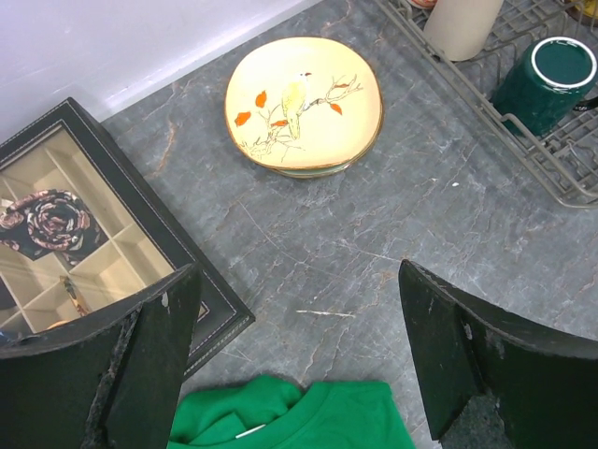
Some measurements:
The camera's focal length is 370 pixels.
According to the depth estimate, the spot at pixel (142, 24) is forty-six centimetres from the camera.
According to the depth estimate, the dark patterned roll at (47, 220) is forty centimetres from the camera.
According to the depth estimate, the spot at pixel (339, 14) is fifty-five centimetres from the camera.
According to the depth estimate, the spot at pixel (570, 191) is forty-six centimetres from the camera.
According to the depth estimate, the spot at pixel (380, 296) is forty-three centimetres from the camera.
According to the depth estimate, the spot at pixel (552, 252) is forty-four centimetres from the camera.
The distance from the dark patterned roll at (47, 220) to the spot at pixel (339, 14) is forty-eight centimetres.
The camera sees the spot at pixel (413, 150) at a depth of forty-eight centimetres.
